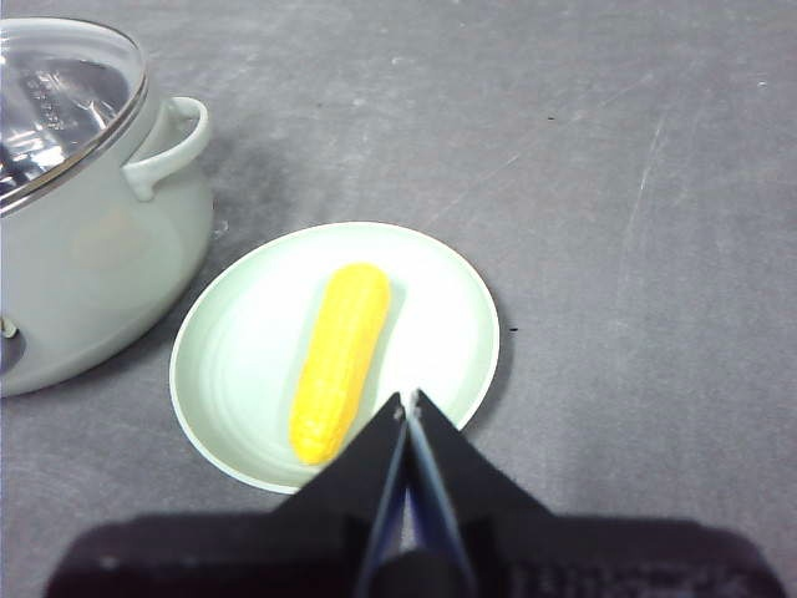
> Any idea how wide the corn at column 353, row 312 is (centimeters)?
3.8 centimeters
